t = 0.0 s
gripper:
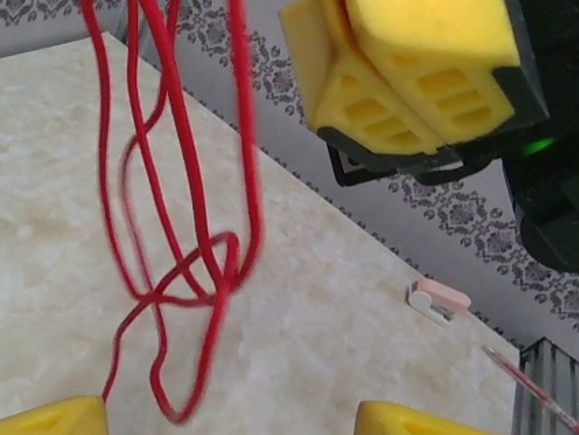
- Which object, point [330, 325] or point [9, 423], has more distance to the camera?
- Point [330, 325], it's more distant.
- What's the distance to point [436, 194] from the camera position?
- Roughly 73 centimetres from the viewpoint.
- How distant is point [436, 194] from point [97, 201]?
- Somewhere around 44 centimetres.
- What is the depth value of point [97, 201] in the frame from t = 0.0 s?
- Looks like 51 centimetres.
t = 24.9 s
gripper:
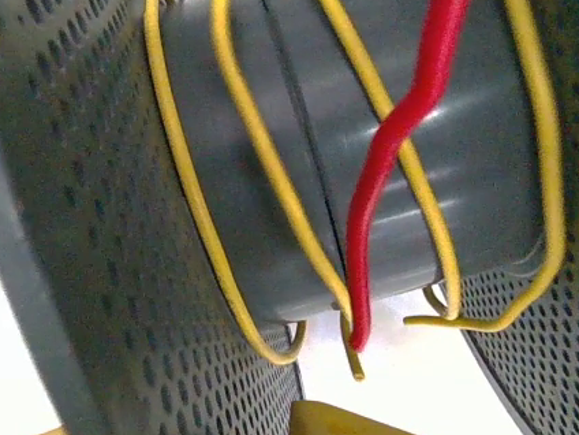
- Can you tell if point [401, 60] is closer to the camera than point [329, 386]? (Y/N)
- Y
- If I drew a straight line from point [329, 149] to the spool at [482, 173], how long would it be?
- roughly 3 centimetres
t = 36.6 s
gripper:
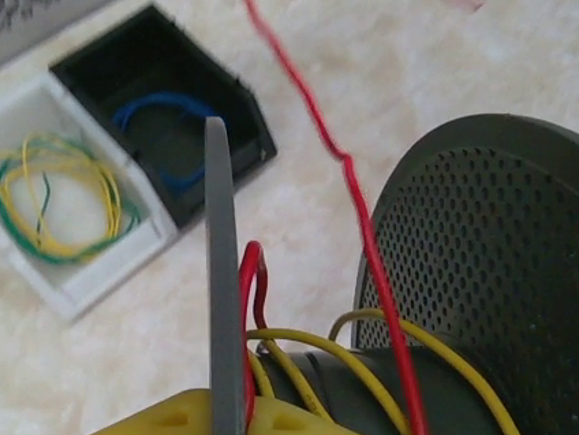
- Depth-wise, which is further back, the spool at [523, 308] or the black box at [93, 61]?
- The black box, I'd say.
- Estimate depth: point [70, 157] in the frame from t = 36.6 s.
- It's about 49 centimetres away.
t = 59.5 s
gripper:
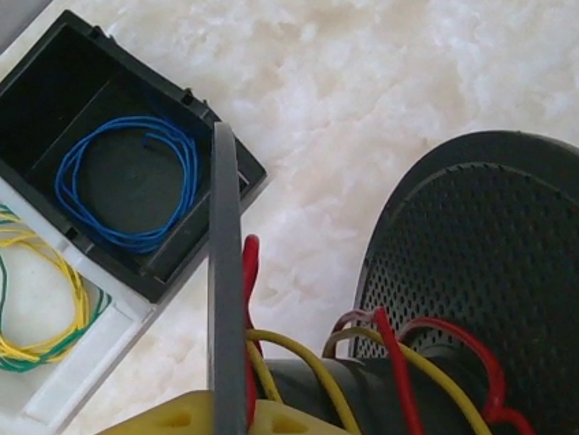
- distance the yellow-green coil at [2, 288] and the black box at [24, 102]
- 14 centimetres
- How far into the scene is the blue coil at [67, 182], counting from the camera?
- The depth is 41 centimetres.
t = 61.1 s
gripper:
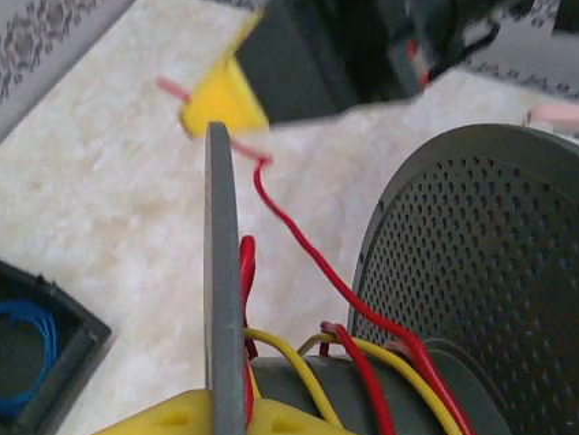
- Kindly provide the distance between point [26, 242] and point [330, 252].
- About 32 centimetres apart.
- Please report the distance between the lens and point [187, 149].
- The depth is 61 centimetres.
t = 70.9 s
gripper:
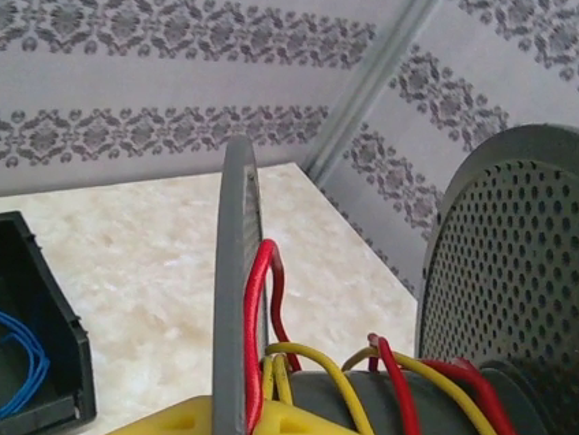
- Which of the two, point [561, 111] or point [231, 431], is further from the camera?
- Point [561, 111] is the more distant one.
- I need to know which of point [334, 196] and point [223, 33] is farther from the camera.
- Point [334, 196] is more distant.
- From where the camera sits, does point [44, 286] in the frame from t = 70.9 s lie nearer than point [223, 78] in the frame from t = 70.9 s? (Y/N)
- Y
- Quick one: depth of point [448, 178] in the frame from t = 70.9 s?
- That's 76 centimetres.
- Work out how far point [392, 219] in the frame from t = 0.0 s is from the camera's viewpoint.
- That's 77 centimetres.
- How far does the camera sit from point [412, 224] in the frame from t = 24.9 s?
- Around 10 centimetres.
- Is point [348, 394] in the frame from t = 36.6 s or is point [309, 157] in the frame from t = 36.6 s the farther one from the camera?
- point [309, 157] in the frame from t = 36.6 s
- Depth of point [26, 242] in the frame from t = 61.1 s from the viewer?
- Somewhere near 54 centimetres.
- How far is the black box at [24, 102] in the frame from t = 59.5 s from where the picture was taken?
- Close to 38 centimetres.
